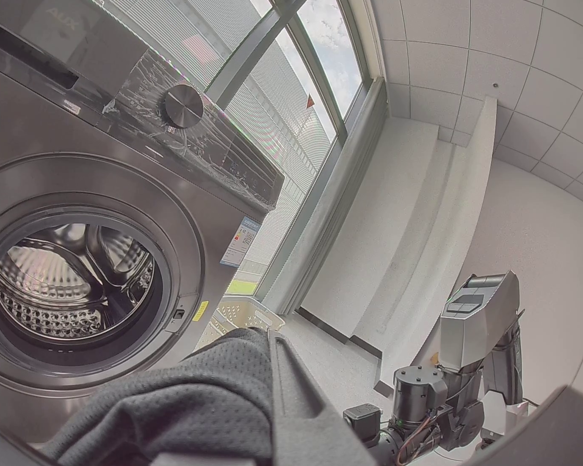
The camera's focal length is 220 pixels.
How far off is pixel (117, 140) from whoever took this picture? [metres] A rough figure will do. 0.20 metres.
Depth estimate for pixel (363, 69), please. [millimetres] 2037 millimetres.
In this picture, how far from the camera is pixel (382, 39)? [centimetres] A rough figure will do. 163 centimetres.
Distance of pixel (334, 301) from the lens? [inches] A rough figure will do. 95 inches.
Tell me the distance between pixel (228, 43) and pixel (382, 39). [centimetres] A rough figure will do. 168 centimetres.
